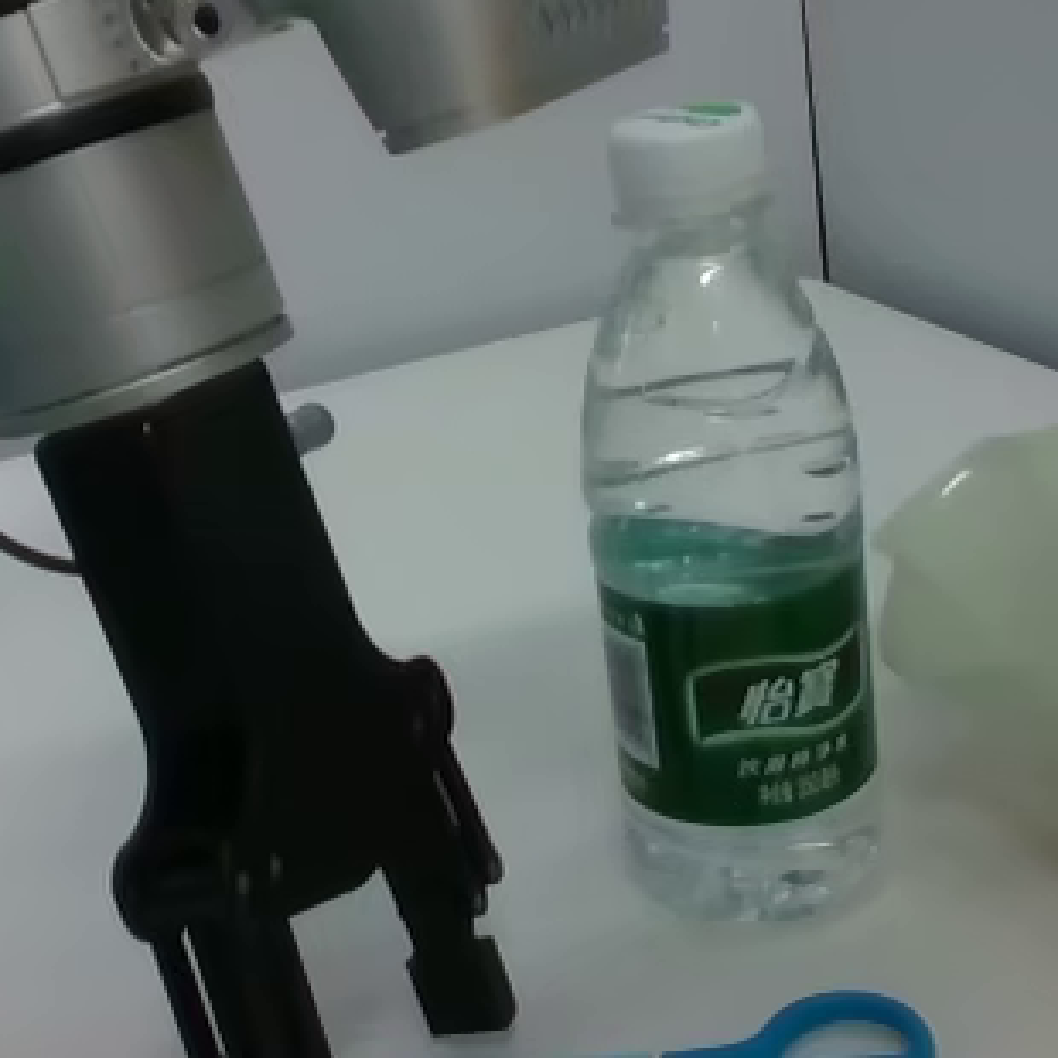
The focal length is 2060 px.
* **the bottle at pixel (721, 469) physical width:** 5.7 centimetres
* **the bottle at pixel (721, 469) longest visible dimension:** 18.1 centimetres
